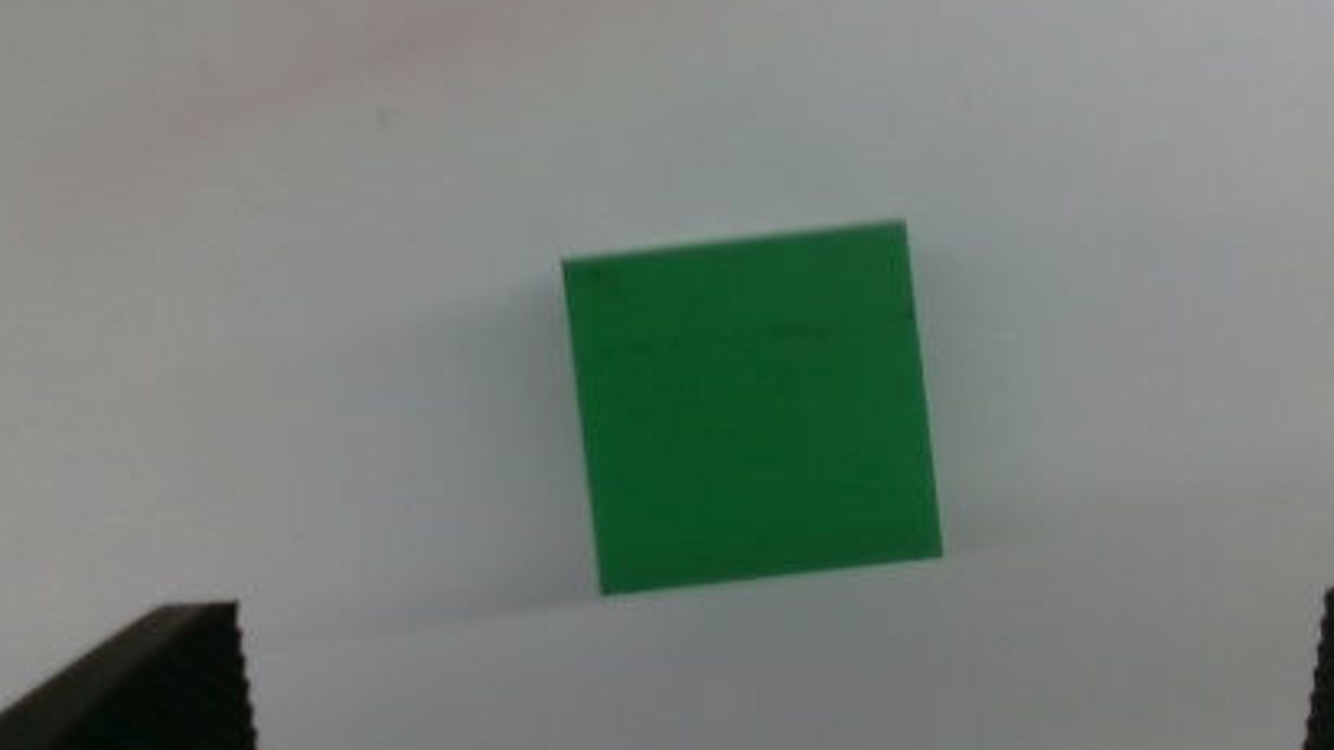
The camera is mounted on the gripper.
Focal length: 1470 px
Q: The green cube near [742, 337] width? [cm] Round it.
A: 5 centimetres
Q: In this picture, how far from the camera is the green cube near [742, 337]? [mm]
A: 217 millimetres
